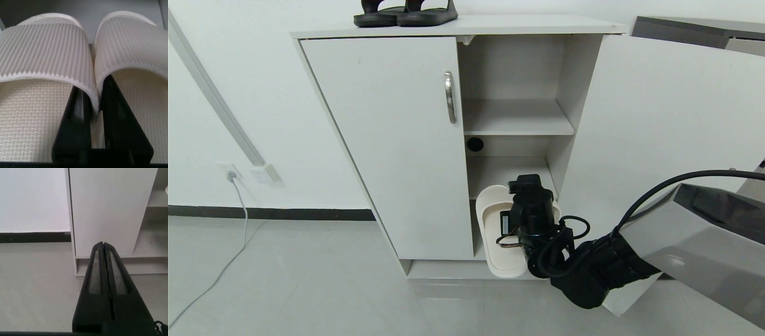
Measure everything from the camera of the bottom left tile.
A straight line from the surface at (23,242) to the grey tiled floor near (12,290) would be 29 centimetres long.
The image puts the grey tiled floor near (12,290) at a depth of 65 centimetres.
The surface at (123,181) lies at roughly 40 centimetres from the camera.
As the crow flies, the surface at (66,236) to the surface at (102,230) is 35 centimetres.
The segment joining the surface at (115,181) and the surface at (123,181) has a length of 2 centimetres.
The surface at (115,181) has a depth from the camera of 40 centimetres.
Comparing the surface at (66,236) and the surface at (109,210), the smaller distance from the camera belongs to the surface at (109,210).
